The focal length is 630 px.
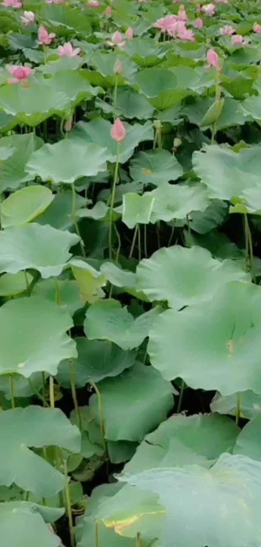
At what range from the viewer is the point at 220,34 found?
3.67 m

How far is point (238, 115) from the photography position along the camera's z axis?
2.16 meters

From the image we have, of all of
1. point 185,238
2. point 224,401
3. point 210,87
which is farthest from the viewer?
point 210,87

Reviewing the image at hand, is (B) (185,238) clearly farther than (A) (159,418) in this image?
Yes

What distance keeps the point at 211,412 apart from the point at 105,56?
1.70 m

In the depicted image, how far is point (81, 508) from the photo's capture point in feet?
4.01

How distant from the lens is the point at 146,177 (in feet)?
6.46

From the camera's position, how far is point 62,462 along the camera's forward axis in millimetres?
1226

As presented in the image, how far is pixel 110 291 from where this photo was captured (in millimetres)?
1536

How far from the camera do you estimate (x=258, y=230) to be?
186 cm

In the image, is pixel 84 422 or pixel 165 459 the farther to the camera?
pixel 84 422

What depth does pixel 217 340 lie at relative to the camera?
1084 mm

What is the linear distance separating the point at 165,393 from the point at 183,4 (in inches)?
183

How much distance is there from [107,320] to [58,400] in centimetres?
25

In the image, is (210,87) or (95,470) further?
(210,87)

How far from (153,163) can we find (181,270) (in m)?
0.80

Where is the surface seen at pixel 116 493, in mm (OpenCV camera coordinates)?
(-22, 360, 1062)

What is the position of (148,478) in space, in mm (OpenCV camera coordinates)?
(21, 234, 737)

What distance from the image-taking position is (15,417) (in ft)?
3.81

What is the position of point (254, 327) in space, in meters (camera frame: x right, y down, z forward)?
(0.21, 0.09, 1.07)

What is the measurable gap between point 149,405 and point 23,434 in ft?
0.83

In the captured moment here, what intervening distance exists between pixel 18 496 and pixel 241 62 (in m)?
2.31

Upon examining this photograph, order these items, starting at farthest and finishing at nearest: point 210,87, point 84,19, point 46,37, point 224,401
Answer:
point 84,19 → point 46,37 → point 210,87 → point 224,401
